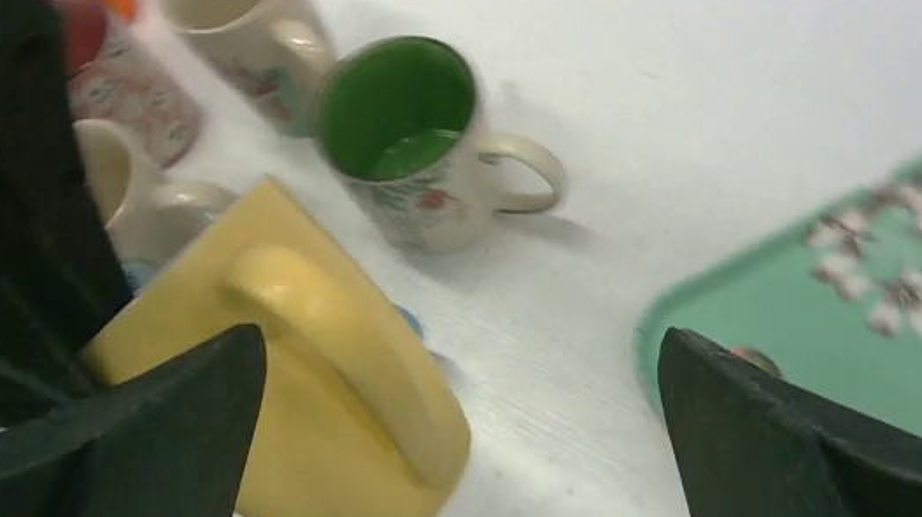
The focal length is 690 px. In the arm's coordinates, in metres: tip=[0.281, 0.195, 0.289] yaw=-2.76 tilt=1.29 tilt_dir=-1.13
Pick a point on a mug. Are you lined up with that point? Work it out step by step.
Mug: at (405, 142)
Spot straight below the gripper: (568, 480)
Gap right in the image ≈ -0.106 m
Gap up in the image ≈ 0.240 m
Image right, in the arm's axes = (cos(yaw), sin(yaw)) = (cos(-2.76), sin(-2.76)) = (-0.928, -0.372)
Image up, in the arm's axes = (-sin(yaw), cos(yaw)) = (0.372, -0.928)
Move = gap right × image right + gap up × image up = -0.106 × (-0.928, -0.372) + 0.240 × (0.372, -0.928) = (0.188, -0.183) m
Goal = tip + move = (0.281, 0.195) + (0.188, -0.183) = (0.469, 0.012) m
Length of the move = √(0.188² + (-0.183)²) = 0.262 m
Lined up (within 0.02 m)? 0.262 ≥ 0.02, so no
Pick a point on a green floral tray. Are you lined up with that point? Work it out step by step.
Green floral tray: at (893, 302)
Spot straight below the gripper: (568, 480)
Gap right in the image ≈ 0.199 m
Gap up in the image ≈ 0.098 m
Image right, in the arm's axes = (cos(yaw), sin(yaw)) = (cos(-2.76), sin(-2.76)) = (-0.928, -0.372)
Image up, in the arm's axes = (-sin(yaw), cos(yaw)) = (0.372, -0.928)
Move = gap right × image right + gap up × image up = 0.199 × (-0.928, -0.372) + 0.098 × (0.372, -0.928) = (-0.148, -0.165) m
Goal = tip + move = (0.281, 0.195) + (-0.148, -0.165) = (0.133, 0.030) m
Length of the move = √((-0.148)² + (-0.165)²) = 0.222 m
Lined up (within 0.02 m)? 0.222 ≥ 0.02, so no
